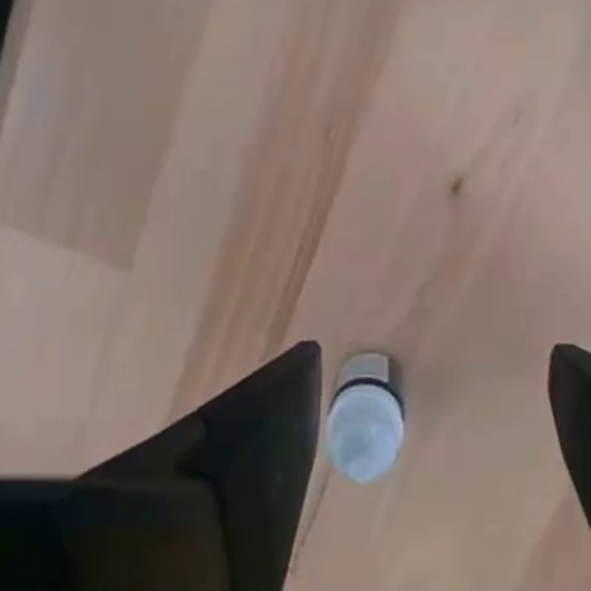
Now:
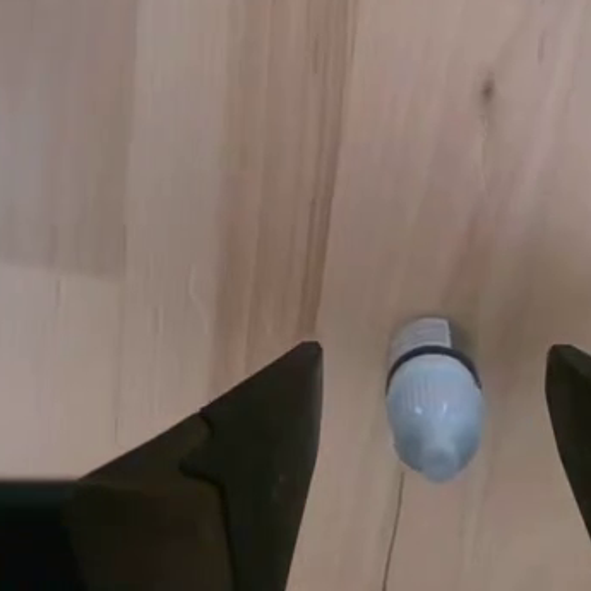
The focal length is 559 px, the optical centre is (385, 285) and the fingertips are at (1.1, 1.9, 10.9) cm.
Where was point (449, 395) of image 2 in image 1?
[378, 418]
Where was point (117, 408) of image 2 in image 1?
[95, 399]
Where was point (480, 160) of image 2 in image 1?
[442, 235]
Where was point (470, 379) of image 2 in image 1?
[396, 407]
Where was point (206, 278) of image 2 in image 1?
[198, 290]
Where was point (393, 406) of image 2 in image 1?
[334, 423]
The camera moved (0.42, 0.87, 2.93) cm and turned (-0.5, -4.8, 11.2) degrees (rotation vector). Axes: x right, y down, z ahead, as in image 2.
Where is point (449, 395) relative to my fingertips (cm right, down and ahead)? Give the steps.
Same point in image 1: (378, 418)
Lens distortion: small
Without the rotation = (378, 418) rotated by (0.5, 4.8, -11.2) degrees = (450, 408)
Disparity in y = 408 − 395 = 13 px
Pixels from centre = 408 − 285 = 123 px
Depth = (focal length × move down − pixels from centre × move ahead) / disparity = (559 × 0.87 − 123 × 2.93) / 13 = (486.33 − 360.39) / 13 = 125.94 / 13 = 9.7 cm
Right of the camera = (x − centre x) × depth / focal length = (449 − 385) × 9.7 / 559 = 1.1 cm
Down from the camera = (y − centre y) × depth / focal length = (395 − 285) × 9.7 / 559 = 1.9 cm
Offset = (right, down, depth) − fingertips = (1.1, 1.9, 9.7) − (1.1, 1.9, 10.9) = (0.0, 0.0, -1.2) cm
Between the fingers? yes
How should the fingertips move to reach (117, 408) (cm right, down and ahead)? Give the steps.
Same point in image 1: (95, 399)
Lens distortion: small
Without the rotation = (95, 399) rotated by (0.5, 4.8, -11.2) degrees = (178, 437)
Disparity in x = 178 − 117 = 61 px
Pixels from centre = 178 − 385 = -207 px
Depth = (focal length × move right − pixels from centre × move ahead) / disparity = (559 × 0.42 − (-207) × 2.93) / 61 = (234.78 − (-606.51)) / 61 = 841.29 / 61 = 13.8 cm
Right of the camera = (x − centre x) × depth / focal length = (117 − 385) × 13.8 / 559 = -6.6 cm
Down from the camera = (y − centre y) × depth / focal length = (408 − 285) × 13.8 / 559 = 3.0 cm
Offset = (right, down, depth) − fingertips = (-6.6, 3.0, 13.8) − (1.1, 1.9, 10.9) = (-7.7, 1.1, 2.9) cm
Between the fingers? no
